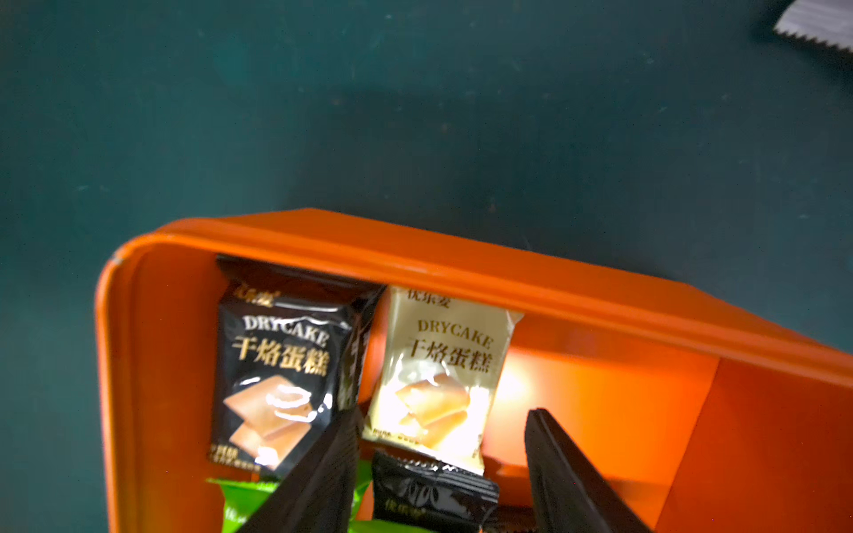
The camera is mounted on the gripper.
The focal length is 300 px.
For the arm to point straight at the small black packet at 429,493, its up/down shift in the gripper's own frame is 4.1 cm down.
Along the gripper's pointing direction, the pale yellow packet at 442,368 lies ahead of the fingertips by 1.9 cm.
In the eye-in-hand camera, the up/down gap between the gripper's aim and the pale yellow packet at 442,368 is 0.7 cm up.
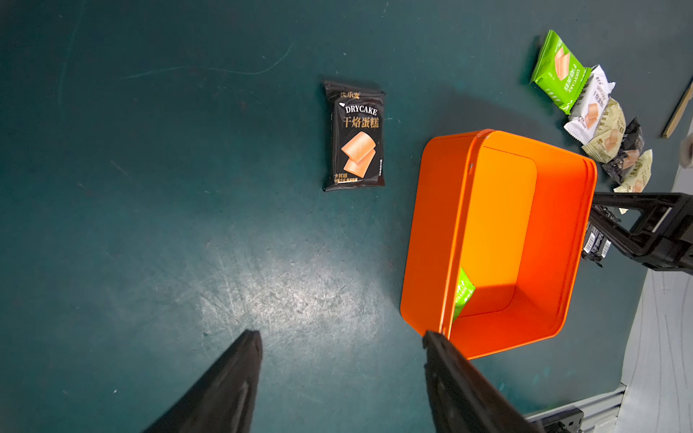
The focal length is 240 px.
For the arm to point straight at the black packet at 356,139, its up/down shift in the gripper's own frame is 5.1 cm up.
Along the gripper's pointing direction, the black packet at 356,139 lies ahead of the fingertips by 12.3 cm.
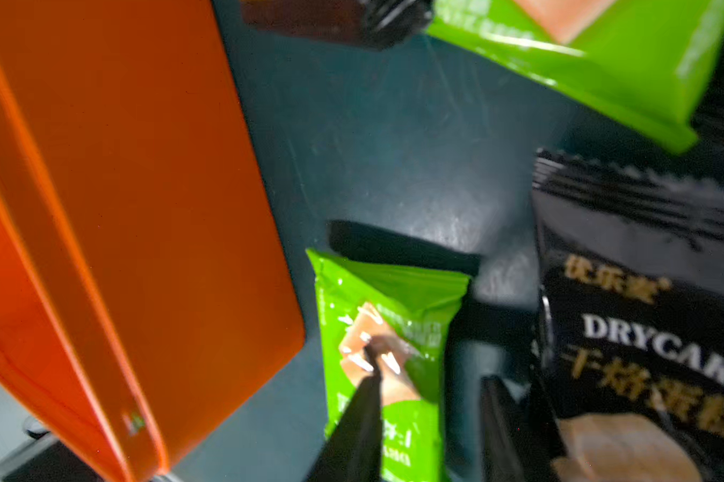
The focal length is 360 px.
For the arm to point straight at the green packet at 399,306, its up/down shift in the gripper's own frame is 2.3 cm up.
Along the gripper's pointing direction, the green packet at 399,306 lies ahead of the fingertips by 0.9 cm.
